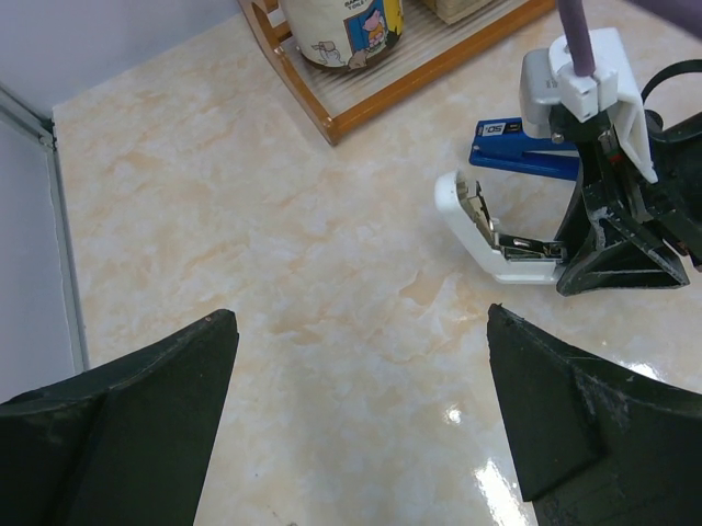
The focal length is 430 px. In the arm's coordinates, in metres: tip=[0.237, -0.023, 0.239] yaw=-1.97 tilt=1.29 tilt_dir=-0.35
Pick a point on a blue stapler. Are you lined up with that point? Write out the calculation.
Blue stapler: at (502, 147)
Spot straight below the gripper: (418, 395)
Gap right in the image: about 0.092 m
Gap up in the image: about 0.211 m
Image right, in the arm's axes = (cos(yaw), sin(yaw)) = (cos(-1.97), sin(-1.97)) = (-0.389, -0.921)
Image up, in the arm's axes = (-sin(yaw), cos(yaw)) = (0.921, -0.389)
Move = gap right * image right + gap up * image up = 0.092 * (-0.389, -0.921) + 0.211 * (0.921, -0.389) = (0.159, -0.167) m
Goal = tip + move = (0.237, -0.023) + (0.159, -0.167) = (0.396, -0.190) m
Length of the move = sqrt(0.159^2 + (-0.167)^2) = 0.231 m
Lined up (within 0.02 m)? 0.231 >= 0.02, so no
